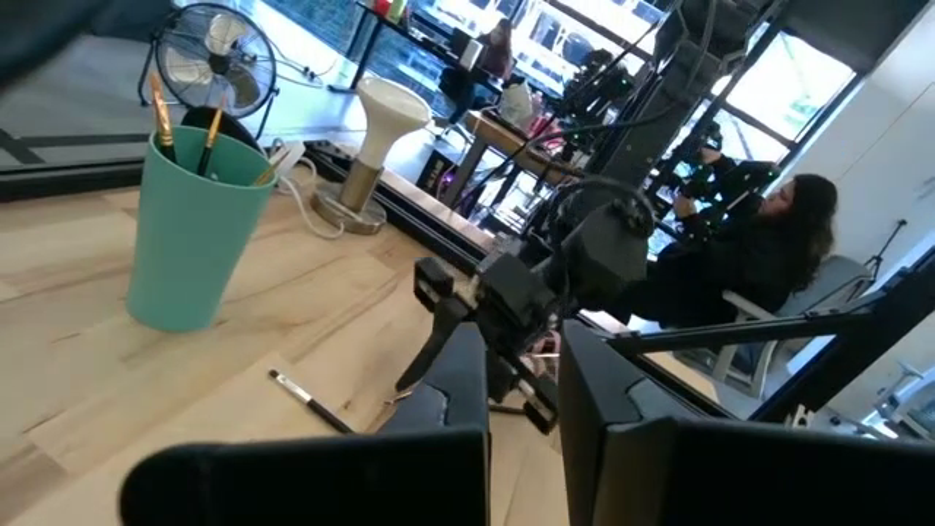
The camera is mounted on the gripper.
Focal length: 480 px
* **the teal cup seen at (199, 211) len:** 139 millimeters
